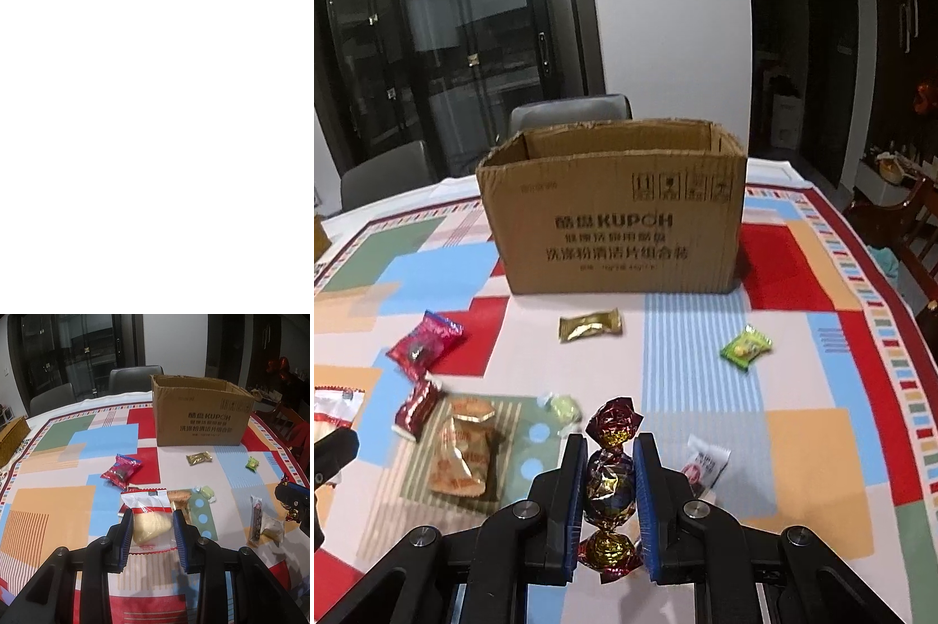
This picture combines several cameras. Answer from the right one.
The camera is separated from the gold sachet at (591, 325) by 12.6 in.
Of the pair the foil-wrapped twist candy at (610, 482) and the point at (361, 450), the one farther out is the point at (361, 450).
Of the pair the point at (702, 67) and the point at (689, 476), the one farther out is the point at (702, 67).
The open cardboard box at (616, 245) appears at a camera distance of 12.4 in.
